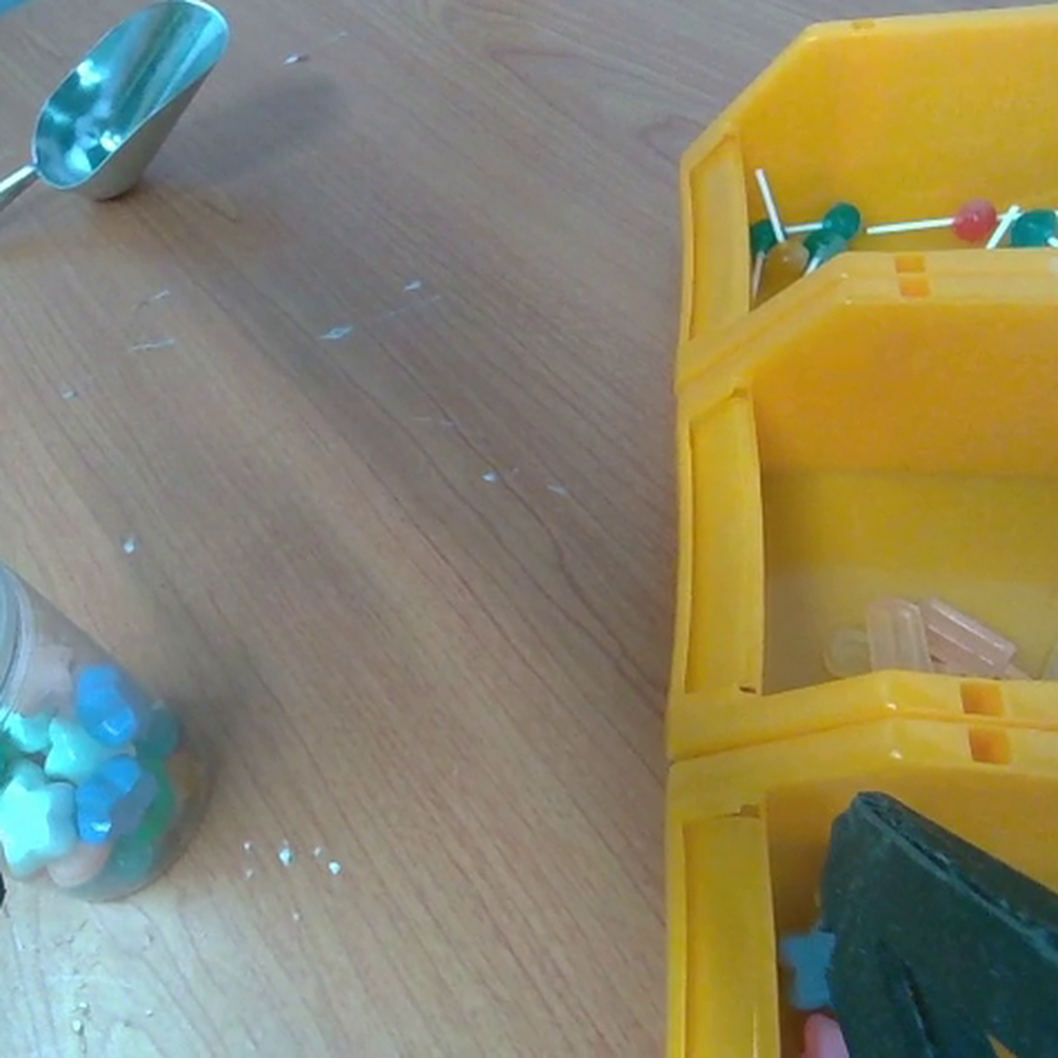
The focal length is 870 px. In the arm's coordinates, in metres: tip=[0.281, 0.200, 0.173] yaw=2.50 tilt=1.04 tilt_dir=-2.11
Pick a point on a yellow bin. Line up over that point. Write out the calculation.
Yellow bin: at (807, 325)
Spot straight below the gripper: (523, 985)
Error right in the picture: about 0.093 m
Error up in the picture: about 0.153 m
Picture right, in the arm's axes = (cos(yaw), sin(yaw)) = (cos(2.50), sin(2.50)) = (-0.801, 0.598)
Picture up, in the arm's axes = (-sin(yaw), cos(yaw)) = (-0.598, -0.801)
Move = error right * picture right + error up * picture up = 0.093 * (-0.801, 0.598) + 0.153 * (-0.598, -0.801) = (-0.166, -0.067) m
Goal = tip + move = (0.281, 0.200) + (-0.166, -0.067) = (0.115, 0.133) m
Distance to move = sqrt((-0.166)^2 + (-0.067)^2) = 0.179 m
Already lined up (within 0.02 m)? 0.179 >= 0.02, so no
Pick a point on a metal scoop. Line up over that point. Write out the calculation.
Metal scoop: at (118, 114)
Spot straight below the gripper: (523, 985)
Error right in the picture: about -0.176 m
Error up in the picture: about 0.386 m
Picture right, in the arm's axes = (cos(yaw), sin(yaw)) = (cos(2.50), sin(2.50)) = (-0.801, 0.598)
Picture up, in the arm's axes = (-sin(yaw), cos(yaw)) = (-0.598, -0.801)
Move = error right * picture right + error up * picture up = -0.176 * (-0.801, 0.598) + 0.386 * (-0.598, -0.801) = (-0.090, -0.414) m
Goal = tip + move = (0.281, 0.200) + (-0.090, -0.414) = (0.191, -0.214) m
Distance to move = sqrt((-0.090)^2 + (-0.414)^2) = 0.424 m
Already lined up (within 0.02 m)? 0.424 >= 0.02, so no
